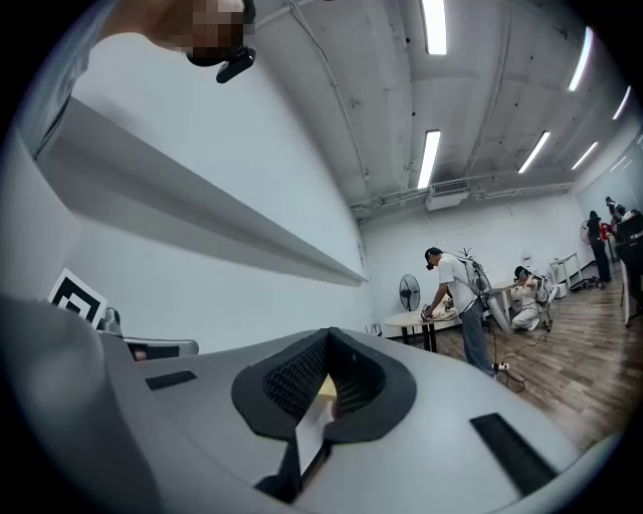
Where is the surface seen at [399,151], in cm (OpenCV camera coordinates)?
(114.9, -164.7, 199.9)

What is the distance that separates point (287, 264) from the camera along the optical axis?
0.886 meters

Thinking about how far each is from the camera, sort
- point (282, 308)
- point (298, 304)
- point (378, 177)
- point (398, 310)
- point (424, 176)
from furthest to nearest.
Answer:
point (398, 310)
point (378, 177)
point (424, 176)
point (298, 304)
point (282, 308)

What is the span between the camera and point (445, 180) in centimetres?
278.0

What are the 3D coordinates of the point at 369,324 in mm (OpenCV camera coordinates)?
(853, 1408, 2839)

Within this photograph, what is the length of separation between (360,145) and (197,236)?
2332 millimetres

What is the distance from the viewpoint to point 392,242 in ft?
11.565

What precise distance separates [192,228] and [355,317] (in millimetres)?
2197

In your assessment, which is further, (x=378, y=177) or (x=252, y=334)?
(x=378, y=177)

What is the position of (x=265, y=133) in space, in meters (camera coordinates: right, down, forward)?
(-0.316, -0.632, 0.631)

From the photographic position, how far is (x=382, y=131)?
1.692m

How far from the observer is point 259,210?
51.6 cm

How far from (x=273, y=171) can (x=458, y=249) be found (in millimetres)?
3937

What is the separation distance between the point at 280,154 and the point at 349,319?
1857 mm

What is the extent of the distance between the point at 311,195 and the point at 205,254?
33.46 inches

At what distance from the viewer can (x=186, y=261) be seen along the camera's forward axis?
36.0cm

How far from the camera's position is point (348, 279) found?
2225 mm

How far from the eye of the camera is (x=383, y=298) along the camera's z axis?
130.75 inches

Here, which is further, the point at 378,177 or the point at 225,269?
the point at 378,177

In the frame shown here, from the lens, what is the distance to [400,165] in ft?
7.465

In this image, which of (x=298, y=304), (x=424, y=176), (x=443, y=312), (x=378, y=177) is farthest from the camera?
(x=378, y=177)

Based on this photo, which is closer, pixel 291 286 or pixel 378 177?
pixel 291 286

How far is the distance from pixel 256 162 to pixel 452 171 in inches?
154.95
